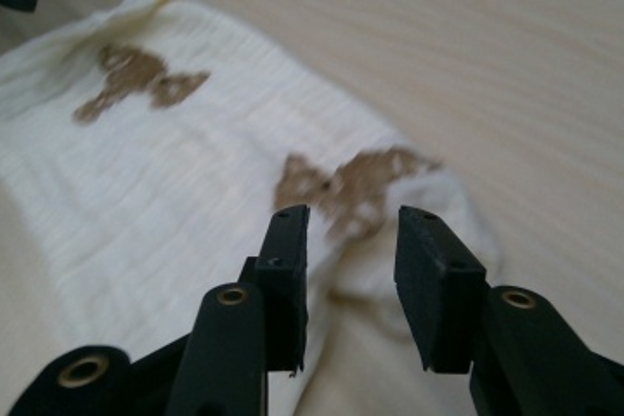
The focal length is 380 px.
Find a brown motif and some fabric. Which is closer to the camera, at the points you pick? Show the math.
Brown motif: at (347, 195), depth ≈ 17.7 cm
Fabric: at (153, 129), depth ≈ 22.1 cm
Depths: 17.7 < 22.1
Answer: brown motif
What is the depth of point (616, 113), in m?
0.20
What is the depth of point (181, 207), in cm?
19.2
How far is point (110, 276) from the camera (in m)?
0.18
